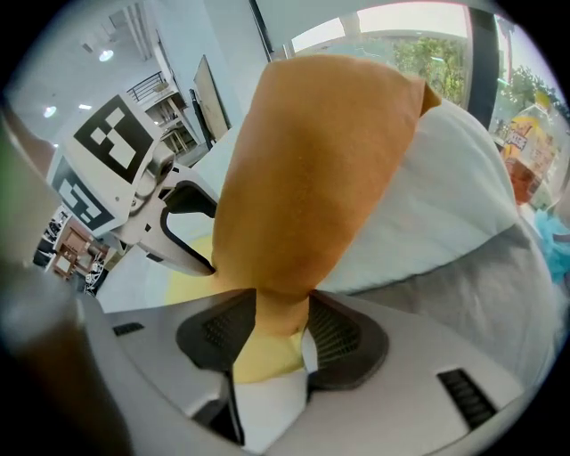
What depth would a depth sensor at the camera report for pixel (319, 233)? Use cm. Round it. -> Estimated at 10 centimeters.
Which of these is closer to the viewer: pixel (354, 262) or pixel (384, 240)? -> Closer: pixel (384, 240)
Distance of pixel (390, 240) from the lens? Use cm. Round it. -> Its depth is about 12 centimeters.
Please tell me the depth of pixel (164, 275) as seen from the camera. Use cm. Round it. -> It's roughly 32 centimeters from the lens.
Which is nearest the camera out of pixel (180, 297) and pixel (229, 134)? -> It looks like pixel (180, 297) is nearer.
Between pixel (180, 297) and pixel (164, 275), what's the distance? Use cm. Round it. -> 13 centimeters or so.
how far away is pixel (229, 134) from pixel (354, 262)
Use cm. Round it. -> My estimate is 45 centimeters.
